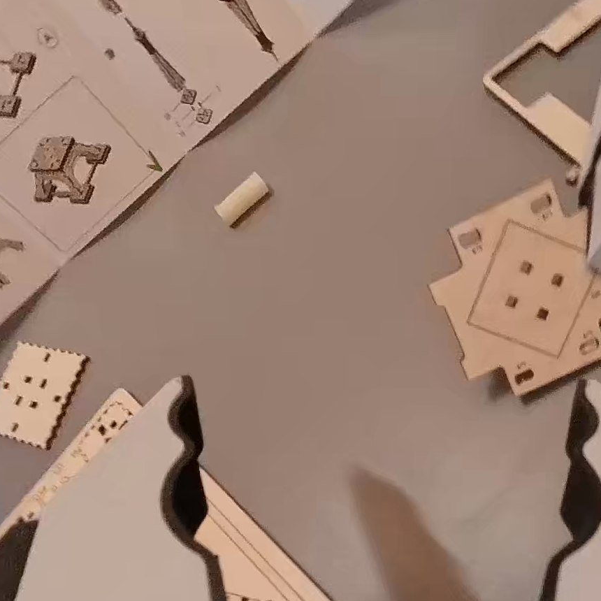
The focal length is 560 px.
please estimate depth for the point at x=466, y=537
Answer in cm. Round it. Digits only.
17

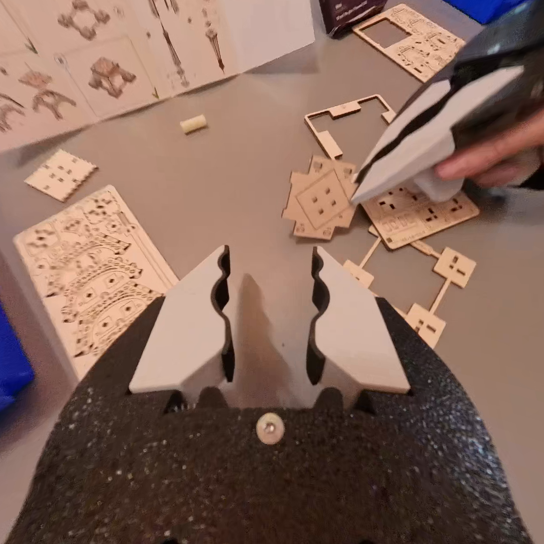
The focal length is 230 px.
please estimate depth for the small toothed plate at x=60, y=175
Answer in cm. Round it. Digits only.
22

